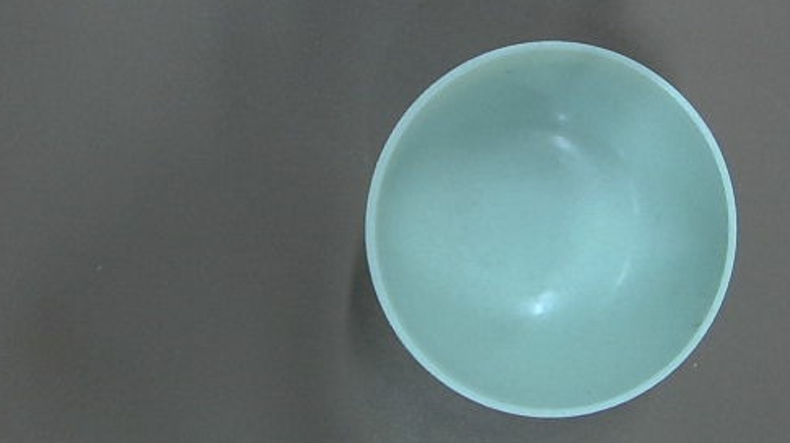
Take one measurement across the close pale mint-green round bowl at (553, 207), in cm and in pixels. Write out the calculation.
Physical size ~ 13.5 cm
Opposite edges: (550, 41), (550, 416)
Size in the image = 416 - 41 = 375 px
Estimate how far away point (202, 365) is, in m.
0.317
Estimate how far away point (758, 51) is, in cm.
33.7
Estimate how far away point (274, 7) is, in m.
0.322
